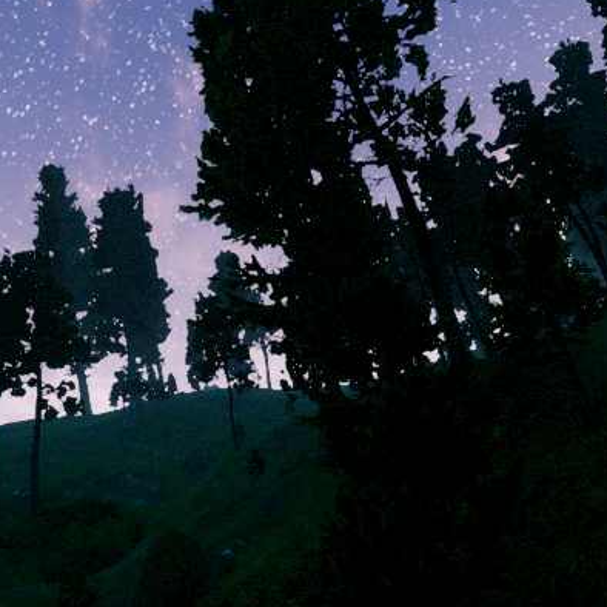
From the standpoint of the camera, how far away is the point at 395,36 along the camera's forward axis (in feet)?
133

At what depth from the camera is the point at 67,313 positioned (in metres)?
73.8

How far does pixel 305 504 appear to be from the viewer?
4567 cm

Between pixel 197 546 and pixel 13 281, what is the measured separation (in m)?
50.2

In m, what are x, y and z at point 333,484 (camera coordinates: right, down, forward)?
(3.16, 17.90, 48.69)

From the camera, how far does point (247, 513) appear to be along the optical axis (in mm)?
45547

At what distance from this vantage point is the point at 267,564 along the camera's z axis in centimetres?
3571

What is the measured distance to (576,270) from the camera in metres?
62.3

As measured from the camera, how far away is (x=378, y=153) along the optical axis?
50051 millimetres

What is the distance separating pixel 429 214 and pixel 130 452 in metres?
60.2

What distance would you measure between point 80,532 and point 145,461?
20695 millimetres

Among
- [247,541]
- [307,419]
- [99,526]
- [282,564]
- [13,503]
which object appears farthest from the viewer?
[13,503]

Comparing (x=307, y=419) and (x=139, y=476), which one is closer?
(x=307, y=419)

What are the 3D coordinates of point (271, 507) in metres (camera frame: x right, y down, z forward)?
(-2.68, 18.76, 45.90)

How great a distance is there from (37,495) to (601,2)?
4157 inches

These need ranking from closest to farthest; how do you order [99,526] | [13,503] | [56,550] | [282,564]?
[282,564] → [56,550] → [99,526] → [13,503]

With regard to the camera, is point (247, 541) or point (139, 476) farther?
point (139, 476)

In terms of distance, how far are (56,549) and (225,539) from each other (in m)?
27.3

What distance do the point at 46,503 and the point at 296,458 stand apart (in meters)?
35.5

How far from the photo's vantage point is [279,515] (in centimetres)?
4468

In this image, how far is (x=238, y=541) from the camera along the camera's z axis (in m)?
40.5

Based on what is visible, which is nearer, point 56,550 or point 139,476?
point 56,550

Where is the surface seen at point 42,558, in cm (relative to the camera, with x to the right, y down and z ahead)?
(-2698, 2675, 5516)
